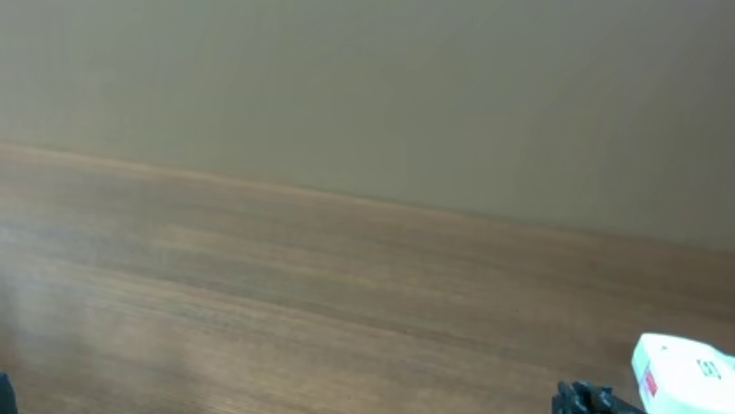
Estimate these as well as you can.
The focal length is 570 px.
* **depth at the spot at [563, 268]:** 22 inches
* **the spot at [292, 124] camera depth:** 25 inches
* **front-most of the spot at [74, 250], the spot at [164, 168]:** the spot at [74, 250]
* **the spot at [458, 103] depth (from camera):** 24 inches
